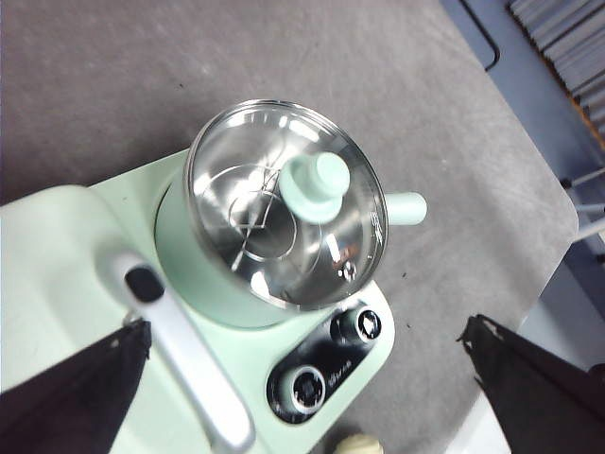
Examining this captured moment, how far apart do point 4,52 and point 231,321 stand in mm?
312

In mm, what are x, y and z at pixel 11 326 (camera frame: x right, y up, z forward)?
(-166, -55, 240)

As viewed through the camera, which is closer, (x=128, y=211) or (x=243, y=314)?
(x=243, y=314)

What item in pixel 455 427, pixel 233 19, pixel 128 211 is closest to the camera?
pixel 128 211

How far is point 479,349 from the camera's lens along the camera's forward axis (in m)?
0.113

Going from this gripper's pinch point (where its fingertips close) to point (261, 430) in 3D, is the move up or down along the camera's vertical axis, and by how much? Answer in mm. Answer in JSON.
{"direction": "down", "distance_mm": 122}

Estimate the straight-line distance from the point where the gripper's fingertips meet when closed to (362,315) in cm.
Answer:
27.1

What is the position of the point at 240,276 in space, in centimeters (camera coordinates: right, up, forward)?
(-4.2, -3.0, 26.3)

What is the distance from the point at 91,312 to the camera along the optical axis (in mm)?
261

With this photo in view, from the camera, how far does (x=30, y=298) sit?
0.817 feet

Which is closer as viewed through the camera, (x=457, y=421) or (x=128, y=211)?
(x=128, y=211)

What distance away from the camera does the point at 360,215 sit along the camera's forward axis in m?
0.334

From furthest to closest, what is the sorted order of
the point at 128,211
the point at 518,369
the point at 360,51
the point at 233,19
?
the point at 360,51 > the point at 233,19 > the point at 128,211 > the point at 518,369

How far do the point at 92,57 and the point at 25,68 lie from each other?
60 millimetres

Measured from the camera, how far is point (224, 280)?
10.47 inches

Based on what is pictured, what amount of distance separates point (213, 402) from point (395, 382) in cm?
27.9

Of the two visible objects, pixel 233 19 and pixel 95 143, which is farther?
pixel 233 19

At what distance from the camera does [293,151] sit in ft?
1.130

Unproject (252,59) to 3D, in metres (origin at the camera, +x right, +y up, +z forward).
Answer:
(-0.070, 0.206, 0.528)

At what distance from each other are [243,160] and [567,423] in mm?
275

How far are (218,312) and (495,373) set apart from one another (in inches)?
9.33

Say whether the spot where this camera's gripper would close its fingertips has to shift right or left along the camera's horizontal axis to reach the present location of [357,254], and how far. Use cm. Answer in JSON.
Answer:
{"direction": "right", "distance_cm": 3.5}

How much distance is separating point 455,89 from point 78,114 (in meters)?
0.602

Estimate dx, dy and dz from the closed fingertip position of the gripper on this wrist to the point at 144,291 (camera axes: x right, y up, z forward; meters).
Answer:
(-0.095, -0.007, 0.121)

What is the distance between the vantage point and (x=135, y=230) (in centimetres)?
32.4

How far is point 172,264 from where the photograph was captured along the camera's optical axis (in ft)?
1.012

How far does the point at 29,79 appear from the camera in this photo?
1.247ft
